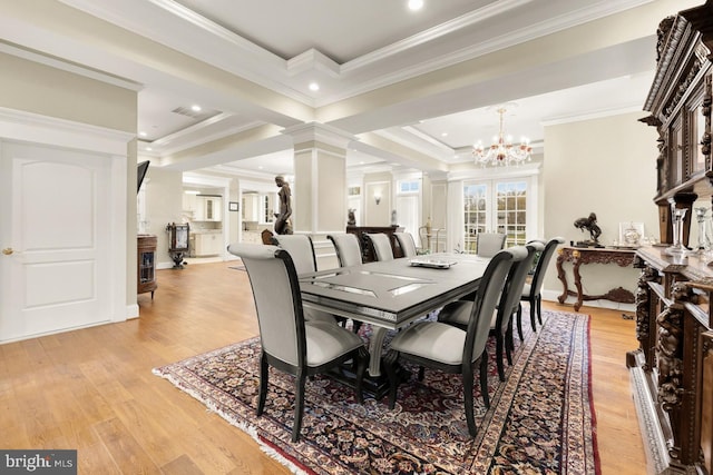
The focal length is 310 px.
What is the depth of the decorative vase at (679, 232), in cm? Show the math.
Opposite edges: (674, 204), (672, 254)
Physical size ~ 33.5 cm
Size in the image = sqrt((674 - 672)**2 + (254 - 204)**2) = 50 px
Depth = focal length * physical size / size in the image = 310 * 33.5 / 50 = 207.7 cm
